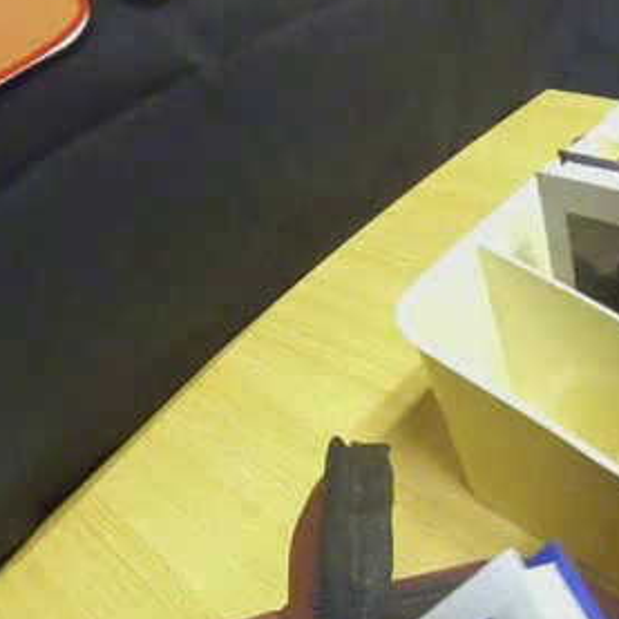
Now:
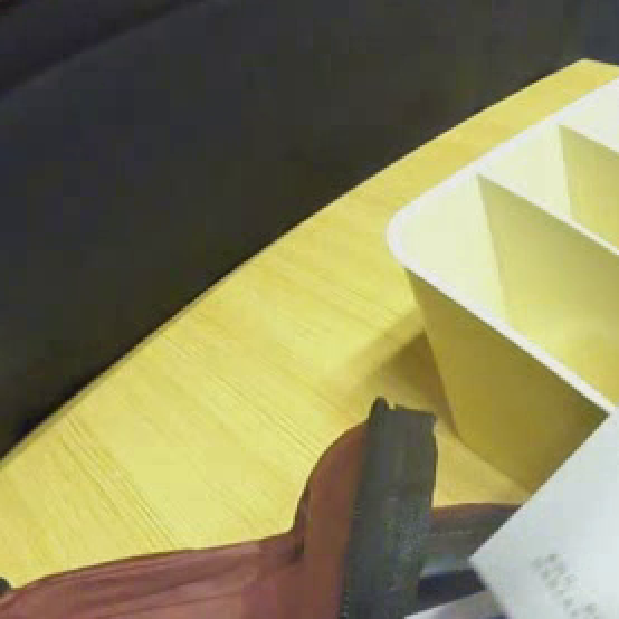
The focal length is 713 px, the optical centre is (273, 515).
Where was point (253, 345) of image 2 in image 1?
[262, 413]
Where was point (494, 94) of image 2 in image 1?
[468, 136]
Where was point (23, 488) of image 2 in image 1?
[50, 570]
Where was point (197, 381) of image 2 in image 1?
[212, 452]
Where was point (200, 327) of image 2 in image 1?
[207, 398]
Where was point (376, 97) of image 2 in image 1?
[356, 155]
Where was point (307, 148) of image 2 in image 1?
[295, 213]
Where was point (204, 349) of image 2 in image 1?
[215, 420]
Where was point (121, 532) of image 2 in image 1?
[156, 607]
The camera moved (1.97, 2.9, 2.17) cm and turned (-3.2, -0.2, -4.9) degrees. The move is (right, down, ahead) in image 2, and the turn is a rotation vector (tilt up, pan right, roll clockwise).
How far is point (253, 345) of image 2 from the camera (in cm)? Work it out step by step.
Same point in image 1: (262, 413)
Lens distortion: too large to triangulate
Depth ≈ 59.5 cm
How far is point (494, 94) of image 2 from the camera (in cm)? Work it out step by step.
Same point in image 1: (468, 136)
Lens distortion: too large to triangulate
Depth ≈ 66.1 cm
